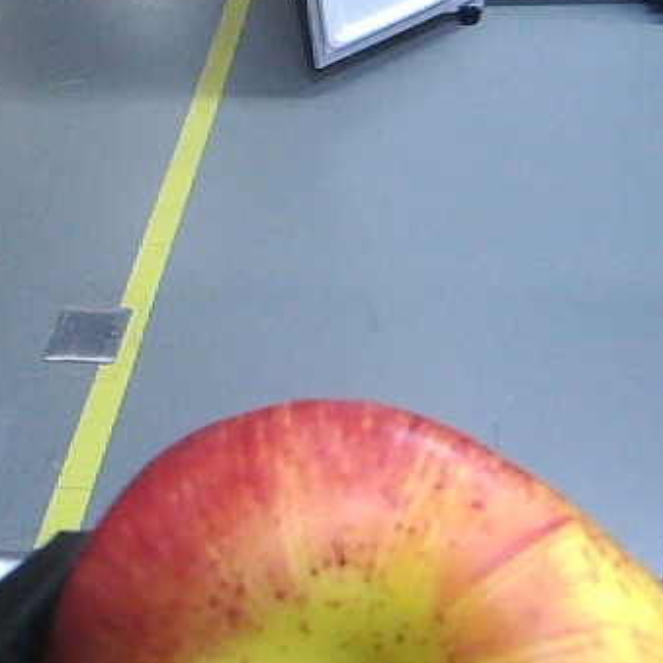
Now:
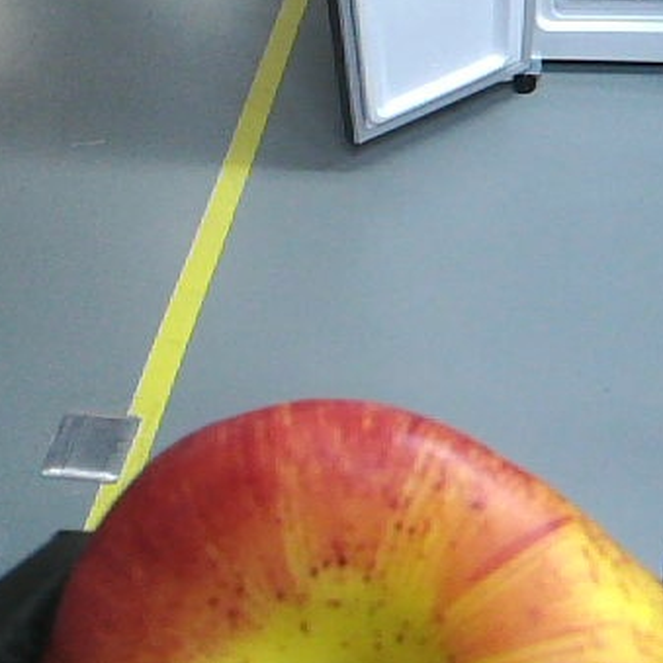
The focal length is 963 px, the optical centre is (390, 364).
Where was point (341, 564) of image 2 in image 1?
moved
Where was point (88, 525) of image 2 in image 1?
[89, 401]
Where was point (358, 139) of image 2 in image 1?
[320, 64]
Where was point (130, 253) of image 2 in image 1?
[112, 174]
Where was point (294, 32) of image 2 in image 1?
out of view
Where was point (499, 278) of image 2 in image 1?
[453, 180]
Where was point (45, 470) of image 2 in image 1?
[47, 357]
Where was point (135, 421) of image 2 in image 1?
[128, 312]
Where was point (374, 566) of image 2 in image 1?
moved
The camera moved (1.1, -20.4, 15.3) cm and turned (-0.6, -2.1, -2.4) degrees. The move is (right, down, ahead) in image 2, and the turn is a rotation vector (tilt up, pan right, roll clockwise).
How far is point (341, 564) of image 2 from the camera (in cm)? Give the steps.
In image 1: it moved, so can't triangulate
Depth ≈ 9.9 cm
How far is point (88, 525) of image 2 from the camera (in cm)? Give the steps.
In image 1: (89, 401)
Lens distortion: small
With the camera's turn undone = (89, 401) rotated by (0.6, 2.1, 2.4) degrees = (126, 379)
Parallax in y = 379 - 525 = -146 px
Pixels from centre = 379 - 364 = 15 px
Depth = (focal length * move down - pixels from centre * move ahead) / parallax = (963 * (-20.4) - 15 * 15.3) / (-146) = (-19645.2 - 229.5) / (-146) = -19874.7 / (-146) = 136.1 cm
